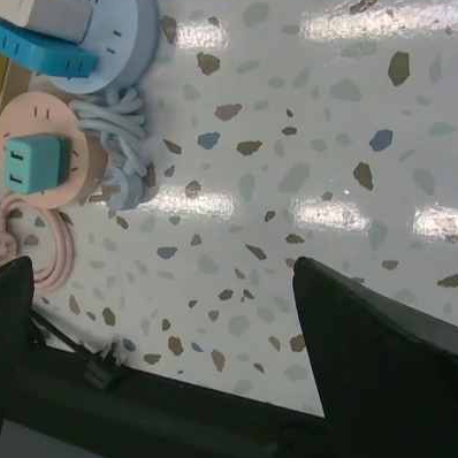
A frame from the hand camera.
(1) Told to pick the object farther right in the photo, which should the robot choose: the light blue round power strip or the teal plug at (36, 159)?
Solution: the light blue round power strip
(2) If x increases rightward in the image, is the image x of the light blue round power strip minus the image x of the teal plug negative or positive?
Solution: positive
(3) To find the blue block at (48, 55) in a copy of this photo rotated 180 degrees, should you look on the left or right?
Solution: right
